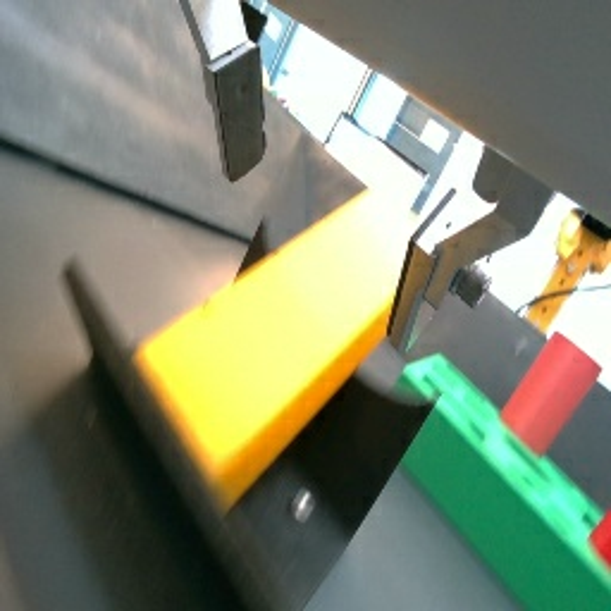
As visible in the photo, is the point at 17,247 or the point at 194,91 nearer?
the point at 17,247

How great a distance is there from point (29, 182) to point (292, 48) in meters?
3.73

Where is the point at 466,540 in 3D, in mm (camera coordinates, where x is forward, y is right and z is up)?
(277, 126, -132)

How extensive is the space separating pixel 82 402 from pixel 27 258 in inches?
3.22

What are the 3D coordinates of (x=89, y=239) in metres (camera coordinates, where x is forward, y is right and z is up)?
(0.244, -0.138, 0.032)

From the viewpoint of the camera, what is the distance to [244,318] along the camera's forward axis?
150 millimetres

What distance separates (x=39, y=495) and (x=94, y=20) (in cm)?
33.3

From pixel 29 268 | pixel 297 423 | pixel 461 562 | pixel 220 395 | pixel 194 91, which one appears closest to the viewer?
pixel 220 395

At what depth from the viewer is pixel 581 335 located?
2.08 m

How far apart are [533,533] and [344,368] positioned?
0.20 metres

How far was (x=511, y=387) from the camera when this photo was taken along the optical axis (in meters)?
0.53

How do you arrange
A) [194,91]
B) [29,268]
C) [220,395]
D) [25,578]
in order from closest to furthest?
1. [25,578]
2. [220,395]
3. [29,268]
4. [194,91]

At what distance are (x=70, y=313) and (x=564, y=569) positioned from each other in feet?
1.07

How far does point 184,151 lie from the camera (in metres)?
0.41

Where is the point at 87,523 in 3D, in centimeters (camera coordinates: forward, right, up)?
(11.7, -6.7, -5.2)

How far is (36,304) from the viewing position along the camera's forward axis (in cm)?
17.2

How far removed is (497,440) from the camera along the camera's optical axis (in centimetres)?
33.5

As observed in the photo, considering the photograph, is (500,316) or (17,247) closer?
(17,247)

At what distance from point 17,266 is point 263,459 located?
144 mm

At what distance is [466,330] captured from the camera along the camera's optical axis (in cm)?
56.5

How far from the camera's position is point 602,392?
490 mm

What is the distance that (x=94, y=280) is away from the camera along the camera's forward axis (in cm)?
21.4

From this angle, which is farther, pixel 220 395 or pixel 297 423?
pixel 297 423
